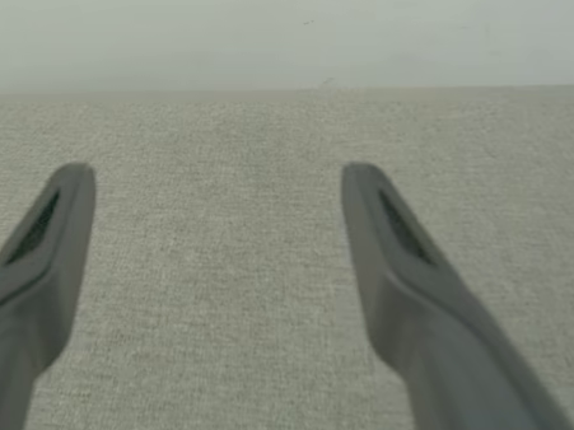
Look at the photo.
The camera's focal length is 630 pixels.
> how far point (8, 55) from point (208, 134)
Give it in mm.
They're about 348 millimetres apart.
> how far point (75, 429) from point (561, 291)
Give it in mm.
They're about 211 millimetres apart.
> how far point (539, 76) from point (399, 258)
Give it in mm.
They're about 598 millimetres apart.
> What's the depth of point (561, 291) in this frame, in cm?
Close to 29.0 centimetres.
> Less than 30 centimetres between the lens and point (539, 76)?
no
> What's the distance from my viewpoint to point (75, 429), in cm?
Looks like 23.4 centimetres.
